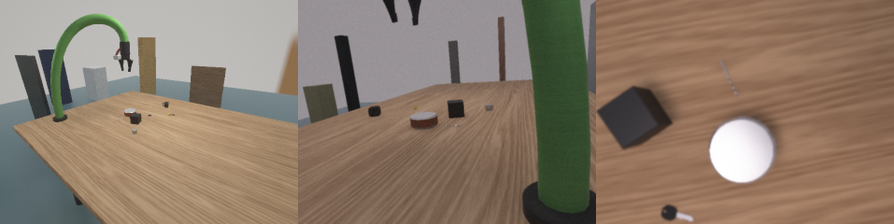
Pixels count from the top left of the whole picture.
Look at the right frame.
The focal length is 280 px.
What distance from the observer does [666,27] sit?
0.383m

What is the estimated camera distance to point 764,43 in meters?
0.375

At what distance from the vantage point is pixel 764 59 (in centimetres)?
37.5

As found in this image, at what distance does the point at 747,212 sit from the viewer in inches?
14.72

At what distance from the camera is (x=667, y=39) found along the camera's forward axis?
382 millimetres

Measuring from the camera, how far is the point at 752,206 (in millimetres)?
374

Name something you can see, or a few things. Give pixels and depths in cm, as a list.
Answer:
- can [742,150]: 34.0 cm
- key [673,214]: 37.7 cm
- block [634,116]: 33.0 cm

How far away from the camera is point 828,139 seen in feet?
1.208

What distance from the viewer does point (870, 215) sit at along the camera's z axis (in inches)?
14.31
